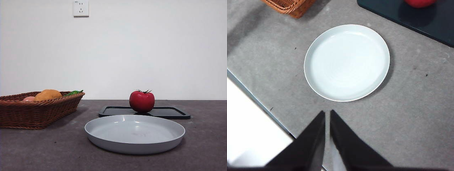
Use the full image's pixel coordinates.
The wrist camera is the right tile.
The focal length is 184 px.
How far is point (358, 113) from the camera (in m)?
0.360
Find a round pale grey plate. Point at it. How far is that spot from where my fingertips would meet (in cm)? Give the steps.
Where the fingertips would meet: at (328, 116), depth ≈ 12.3 cm
Round pale grey plate: at (346, 61), depth ≈ 40.8 cm
Forward = object depth − fingertip depth = 40.8 − 12.3 = 28.5 cm
Right of the fingertips ≈ 4.4 cm
Down from the fingertips ≈ -5.3 cm
Total distance = √(forward² + right² + down²) = √(28.5² + 4.4² + (-5.3)²) = 29.3 cm
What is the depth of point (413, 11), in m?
0.416
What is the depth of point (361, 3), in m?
0.460
